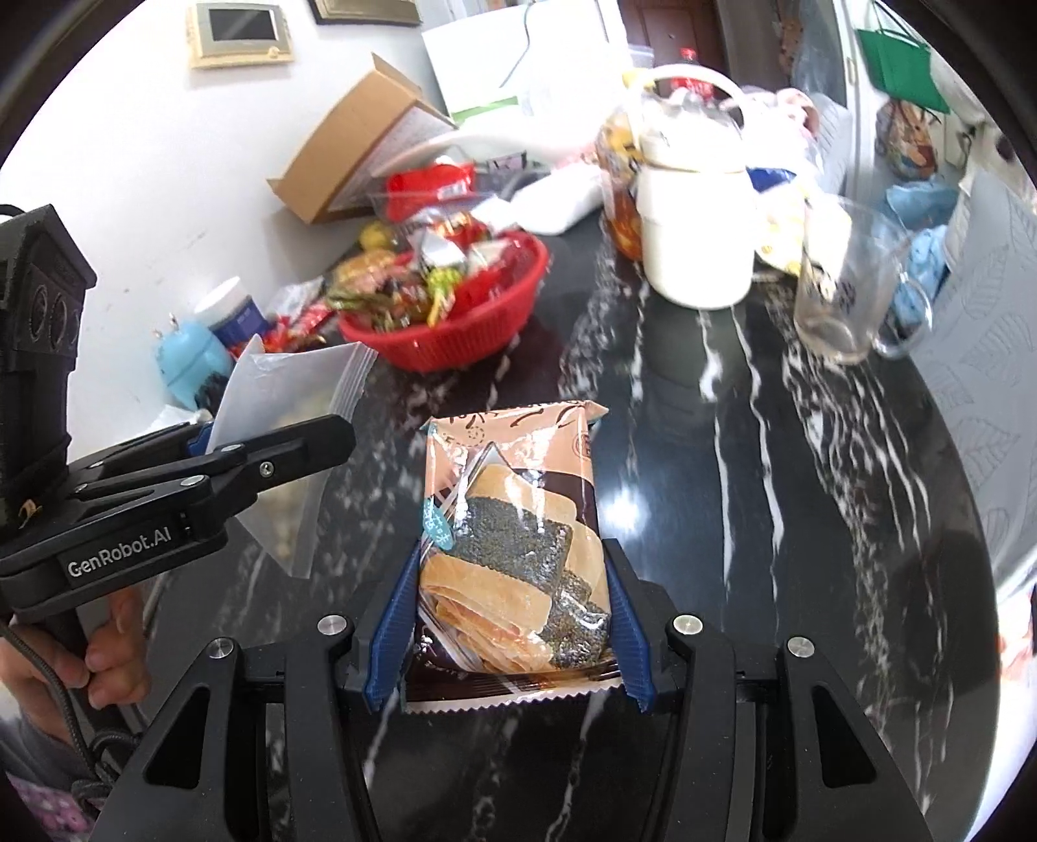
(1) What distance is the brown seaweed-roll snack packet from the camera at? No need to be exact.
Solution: 10 cm
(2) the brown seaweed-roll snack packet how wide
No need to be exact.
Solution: 5 cm
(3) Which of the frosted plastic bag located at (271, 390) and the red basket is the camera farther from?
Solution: the red basket
